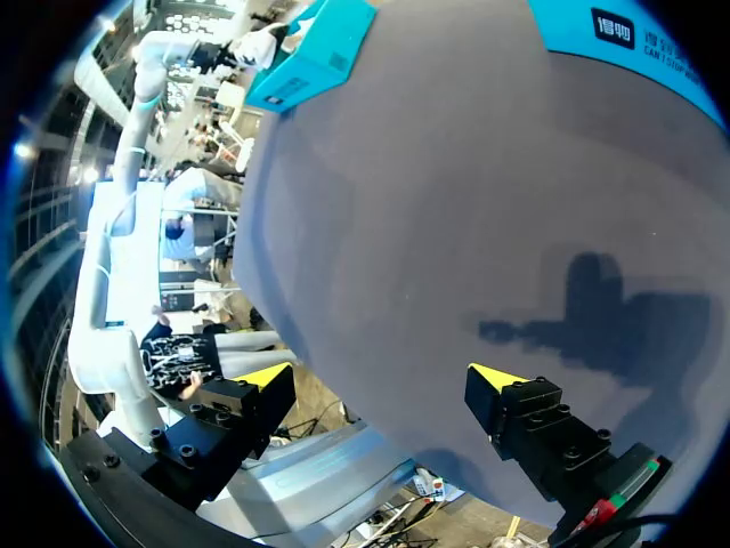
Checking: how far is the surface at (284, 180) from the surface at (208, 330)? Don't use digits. three hundred fifty-two centimetres
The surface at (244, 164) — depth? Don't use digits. two hundred five centimetres
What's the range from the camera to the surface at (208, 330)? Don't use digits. two hundred ninety-two centimetres
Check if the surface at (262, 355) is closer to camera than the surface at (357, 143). no
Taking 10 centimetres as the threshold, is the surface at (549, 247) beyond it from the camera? yes
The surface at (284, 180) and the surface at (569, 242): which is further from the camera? the surface at (284, 180)
